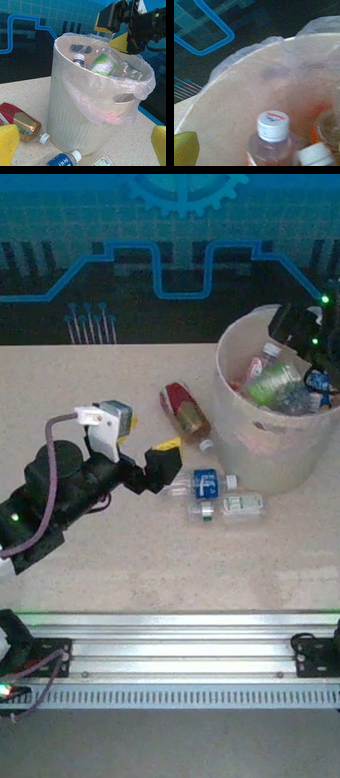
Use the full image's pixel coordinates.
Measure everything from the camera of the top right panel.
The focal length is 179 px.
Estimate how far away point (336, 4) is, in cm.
40.4
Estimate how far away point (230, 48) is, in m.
0.480
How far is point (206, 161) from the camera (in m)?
0.204
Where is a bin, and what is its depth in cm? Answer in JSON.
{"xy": [257, 81], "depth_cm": 20.2}
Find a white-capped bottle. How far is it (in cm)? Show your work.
Location: (272, 128)
Opposite edges: (248, 146), (297, 146)
Span in pixels = 297 − 248 = 49 px
Physical span ≈ 5.1 cm
Depth = focal length × physical span / span in pixels = 179 × 5.1 / 49 = 18.6 cm
